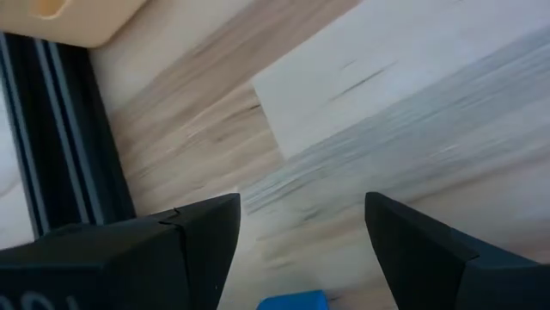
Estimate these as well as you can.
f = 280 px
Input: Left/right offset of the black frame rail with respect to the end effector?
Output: Probably 15.5 centimeters left.
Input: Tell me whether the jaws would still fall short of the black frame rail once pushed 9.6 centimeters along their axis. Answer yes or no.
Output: no
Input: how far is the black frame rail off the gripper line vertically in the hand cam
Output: Go 0.7 centimeters up.
